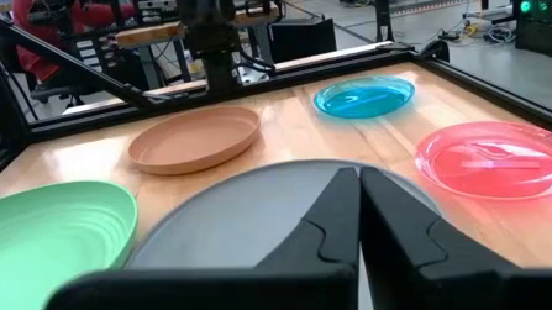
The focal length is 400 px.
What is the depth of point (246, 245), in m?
0.334
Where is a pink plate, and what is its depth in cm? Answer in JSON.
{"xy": [487, 158], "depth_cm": 43.4}
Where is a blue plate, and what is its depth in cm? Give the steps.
Pixel: (367, 96)
Edge pixels: (317, 107), (414, 88)
Apparent span = √((414 - 317)² + (107 - 88)²) = 99 px
Physical span ≈ 15.5 cm
Distance = focal length × physical span / apparent span = 400 × 15.5 / 99 = 62.6 cm
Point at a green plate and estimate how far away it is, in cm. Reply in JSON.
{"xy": [48, 234], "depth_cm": 42.7}
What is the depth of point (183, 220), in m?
0.354
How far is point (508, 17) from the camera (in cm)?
410.5
